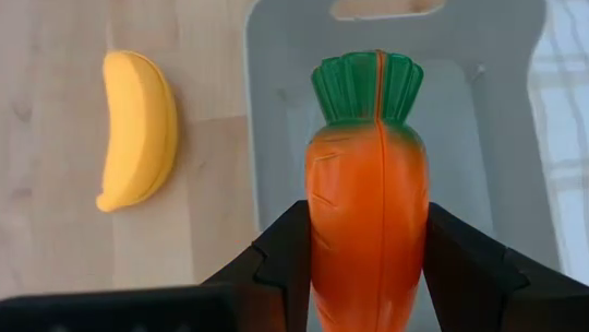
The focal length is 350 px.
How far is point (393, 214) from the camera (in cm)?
8.5
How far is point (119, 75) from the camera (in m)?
0.196
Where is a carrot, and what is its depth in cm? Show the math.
Location: (367, 169)
Endpoints: (309, 202), (428, 202)
Apparent span = 428 - 309 = 119 px
Actual span ≈ 3.1 cm
Depth = focal length · actual span / apparent span = 350 · 3.1 / 119 = 9.1 cm
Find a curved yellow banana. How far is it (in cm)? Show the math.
Location: (141, 150)
Endpoints: (135, 204), (142, 55)
Apparent span = √((142 - 135)² + (204 - 55)²) = 149 px
Actual span ≈ 8.7 cm
Depth = focal length · actual span / apparent span = 350 · 8.7 / 149 = 20.4 cm
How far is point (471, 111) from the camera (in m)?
0.226
